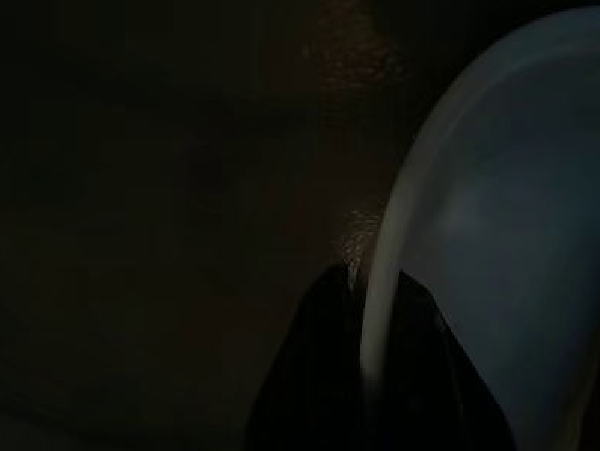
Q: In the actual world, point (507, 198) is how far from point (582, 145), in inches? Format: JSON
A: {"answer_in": 0.8}
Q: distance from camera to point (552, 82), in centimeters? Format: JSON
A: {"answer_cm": 11.3}
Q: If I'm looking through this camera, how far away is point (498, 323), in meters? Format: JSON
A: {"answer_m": 0.123}
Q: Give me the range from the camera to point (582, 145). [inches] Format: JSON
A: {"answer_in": 4.8}
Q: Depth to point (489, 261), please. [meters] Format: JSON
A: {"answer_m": 0.121}
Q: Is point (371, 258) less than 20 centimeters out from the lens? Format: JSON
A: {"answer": true}
